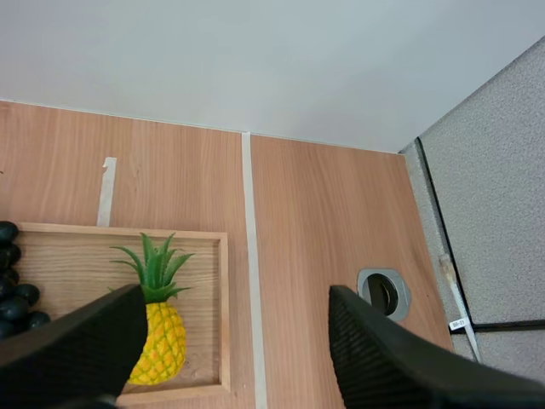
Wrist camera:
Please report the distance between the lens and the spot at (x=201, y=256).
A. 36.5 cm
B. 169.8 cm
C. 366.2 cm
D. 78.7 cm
A
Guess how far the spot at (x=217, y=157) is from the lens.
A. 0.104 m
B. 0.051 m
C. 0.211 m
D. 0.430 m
D
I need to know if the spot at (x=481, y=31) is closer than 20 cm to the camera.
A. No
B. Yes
A
